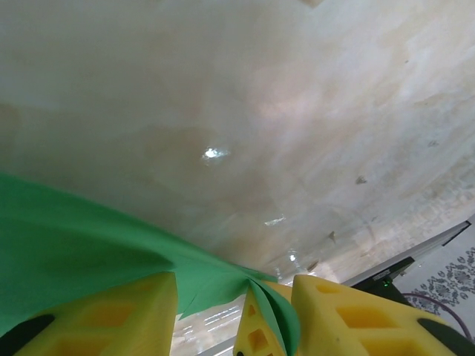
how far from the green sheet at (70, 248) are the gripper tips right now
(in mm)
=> 50 mm
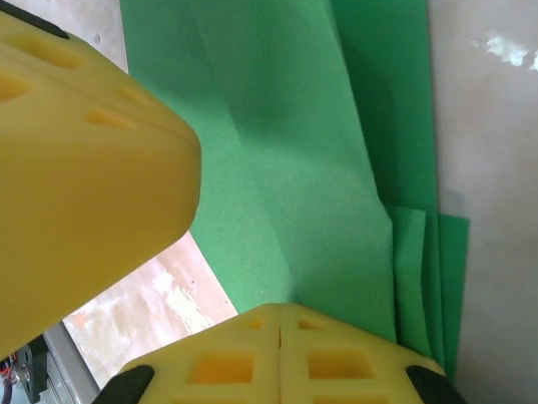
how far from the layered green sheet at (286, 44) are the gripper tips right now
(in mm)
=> 63 mm
